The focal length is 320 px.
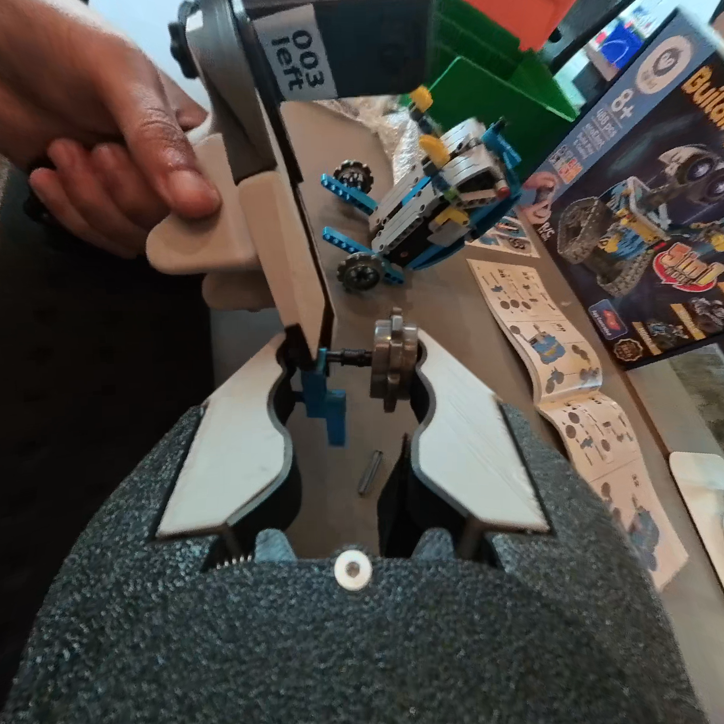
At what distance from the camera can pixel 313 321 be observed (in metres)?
0.11

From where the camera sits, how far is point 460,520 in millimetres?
64

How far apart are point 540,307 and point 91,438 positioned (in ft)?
1.46

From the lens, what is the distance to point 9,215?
16.5 cm

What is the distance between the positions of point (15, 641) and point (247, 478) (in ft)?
0.41

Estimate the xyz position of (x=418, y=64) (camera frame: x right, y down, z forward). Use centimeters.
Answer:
(2.8, -14.6, 15.9)

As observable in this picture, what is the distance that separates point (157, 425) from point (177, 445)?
0.10m

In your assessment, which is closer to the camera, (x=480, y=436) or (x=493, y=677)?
(x=493, y=677)

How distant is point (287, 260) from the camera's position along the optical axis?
106 mm

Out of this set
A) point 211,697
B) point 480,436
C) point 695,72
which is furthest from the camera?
point 695,72

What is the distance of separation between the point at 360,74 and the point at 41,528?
0.25m

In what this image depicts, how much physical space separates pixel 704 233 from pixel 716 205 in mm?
27

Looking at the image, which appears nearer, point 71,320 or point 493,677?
point 493,677

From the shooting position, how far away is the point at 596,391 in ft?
1.26

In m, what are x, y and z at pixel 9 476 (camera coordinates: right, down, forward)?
(-0.141, 0.046, 0.125)

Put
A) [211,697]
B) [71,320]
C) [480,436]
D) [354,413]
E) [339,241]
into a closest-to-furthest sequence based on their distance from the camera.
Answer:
1. [211,697]
2. [480,436]
3. [71,320]
4. [354,413]
5. [339,241]

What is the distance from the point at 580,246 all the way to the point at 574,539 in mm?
518

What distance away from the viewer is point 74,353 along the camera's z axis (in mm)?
152

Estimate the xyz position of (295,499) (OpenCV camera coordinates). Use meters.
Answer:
(-0.016, 0.033, 0.075)

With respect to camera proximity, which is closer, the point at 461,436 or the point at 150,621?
the point at 150,621

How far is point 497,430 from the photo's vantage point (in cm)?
8.3

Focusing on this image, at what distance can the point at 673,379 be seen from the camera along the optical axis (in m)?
0.50

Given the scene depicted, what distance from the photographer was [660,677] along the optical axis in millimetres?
44
